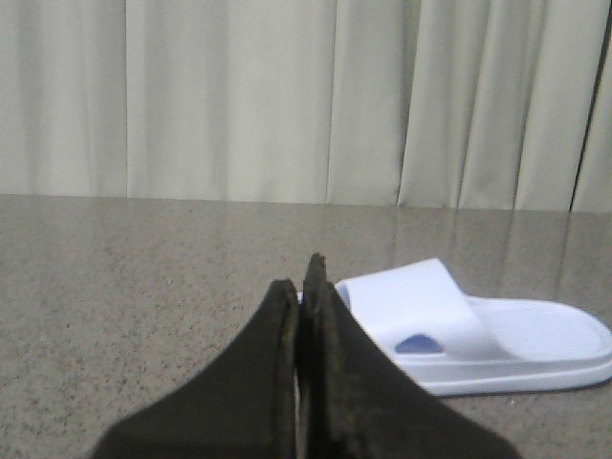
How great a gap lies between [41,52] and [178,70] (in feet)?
0.626

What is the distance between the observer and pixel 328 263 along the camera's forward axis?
1.671ft

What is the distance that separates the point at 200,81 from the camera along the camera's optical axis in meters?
0.695

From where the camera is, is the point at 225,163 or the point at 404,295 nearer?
the point at 404,295

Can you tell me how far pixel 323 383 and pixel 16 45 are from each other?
765mm

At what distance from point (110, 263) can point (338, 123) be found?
1.276ft

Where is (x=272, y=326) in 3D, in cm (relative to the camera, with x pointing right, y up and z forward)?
(-0.7, -2.4, 9.6)

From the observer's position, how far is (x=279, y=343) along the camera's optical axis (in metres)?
0.089

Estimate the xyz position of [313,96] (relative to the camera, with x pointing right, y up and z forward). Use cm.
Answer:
(0.9, 16.9, 70.5)

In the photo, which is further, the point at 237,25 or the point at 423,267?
the point at 237,25

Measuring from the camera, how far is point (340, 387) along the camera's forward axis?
7.3 cm

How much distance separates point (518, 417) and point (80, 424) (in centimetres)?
25.4

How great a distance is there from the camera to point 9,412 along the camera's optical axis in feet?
0.880

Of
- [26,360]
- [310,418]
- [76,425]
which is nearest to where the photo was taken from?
[310,418]

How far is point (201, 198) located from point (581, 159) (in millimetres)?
619

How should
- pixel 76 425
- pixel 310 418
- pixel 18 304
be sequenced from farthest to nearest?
pixel 18 304 > pixel 76 425 > pixel 310 418

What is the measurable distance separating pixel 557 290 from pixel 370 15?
44.3 centimetres

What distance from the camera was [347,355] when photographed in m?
0.084

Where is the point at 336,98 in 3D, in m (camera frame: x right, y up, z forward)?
(0.044, 0.165, 0.707)

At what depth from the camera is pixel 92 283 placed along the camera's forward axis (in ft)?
1.443

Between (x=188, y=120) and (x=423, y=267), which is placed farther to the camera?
(x=188, y=120)

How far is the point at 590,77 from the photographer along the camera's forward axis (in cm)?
72.1

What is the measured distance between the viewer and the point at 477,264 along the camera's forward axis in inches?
20.78
